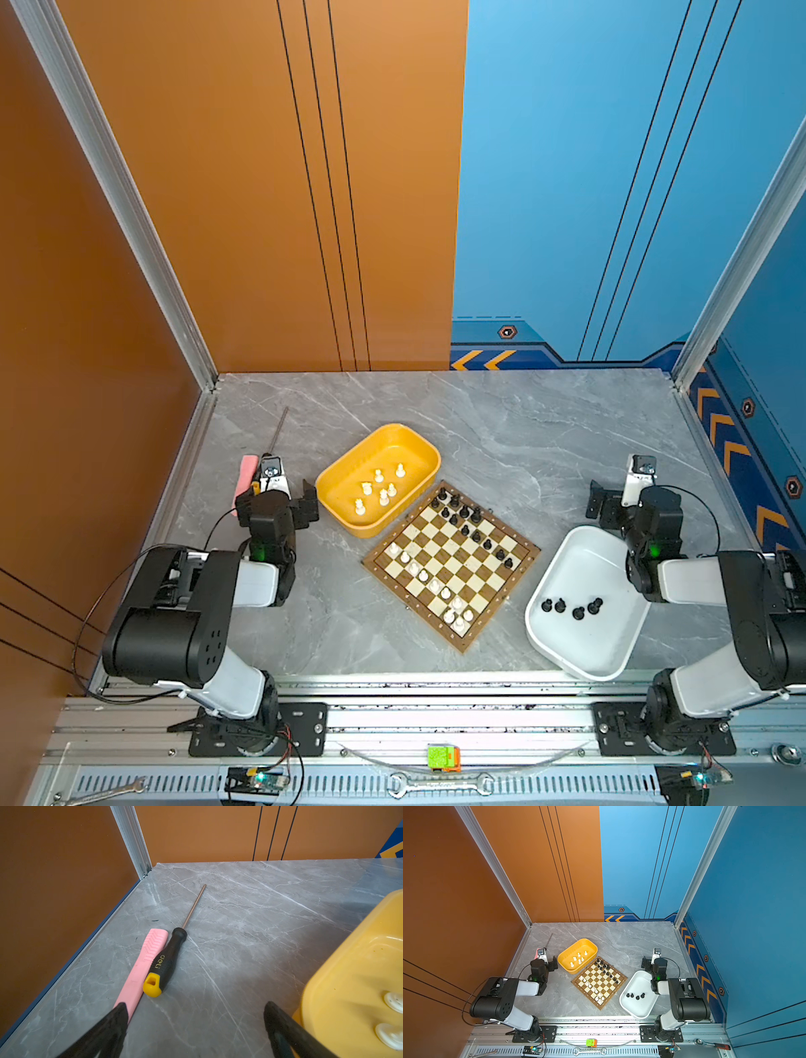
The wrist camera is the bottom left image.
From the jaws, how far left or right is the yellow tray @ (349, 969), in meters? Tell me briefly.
About 0.180m right, I think.
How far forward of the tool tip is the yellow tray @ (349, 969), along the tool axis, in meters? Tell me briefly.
Still 0.065m.
